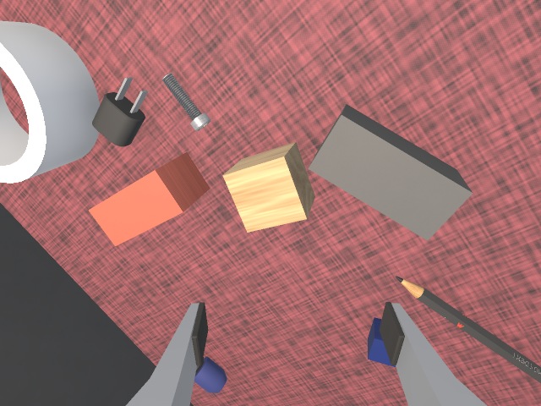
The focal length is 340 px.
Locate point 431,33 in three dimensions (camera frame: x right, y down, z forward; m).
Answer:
(0.083, -0.088, 0.176)

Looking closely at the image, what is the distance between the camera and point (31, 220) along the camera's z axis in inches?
12.39

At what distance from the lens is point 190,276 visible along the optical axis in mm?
290

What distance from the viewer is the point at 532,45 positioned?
0.167 metres

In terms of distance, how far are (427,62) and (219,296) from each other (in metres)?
0.228

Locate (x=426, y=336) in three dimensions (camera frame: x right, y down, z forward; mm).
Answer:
(115, 98, 252)

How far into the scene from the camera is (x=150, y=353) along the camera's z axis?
1.146ft

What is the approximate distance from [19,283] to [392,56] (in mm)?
618

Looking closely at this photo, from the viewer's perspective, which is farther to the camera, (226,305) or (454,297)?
(226,305)

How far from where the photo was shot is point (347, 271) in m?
0.247

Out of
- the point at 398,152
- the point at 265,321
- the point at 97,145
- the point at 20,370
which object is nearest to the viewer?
the point at 398,152

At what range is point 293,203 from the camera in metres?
0.199

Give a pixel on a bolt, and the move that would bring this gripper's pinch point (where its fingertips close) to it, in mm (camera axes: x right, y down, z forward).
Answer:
(186, 103), offset (-63, -106, 88)

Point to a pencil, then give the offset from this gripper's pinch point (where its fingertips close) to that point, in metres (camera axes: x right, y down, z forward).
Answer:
(473, 329), offset (0.127, 0.042, 0.100)

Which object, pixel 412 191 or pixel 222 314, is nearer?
pixel 412 191

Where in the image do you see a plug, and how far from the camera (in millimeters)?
(120,116), 223 millimeters

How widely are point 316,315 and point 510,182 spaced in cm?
16.2

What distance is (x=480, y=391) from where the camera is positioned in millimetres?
259

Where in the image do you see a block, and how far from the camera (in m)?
[270, 188], 0.199 m

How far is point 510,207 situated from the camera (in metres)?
0.200

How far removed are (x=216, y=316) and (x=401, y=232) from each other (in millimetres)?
175
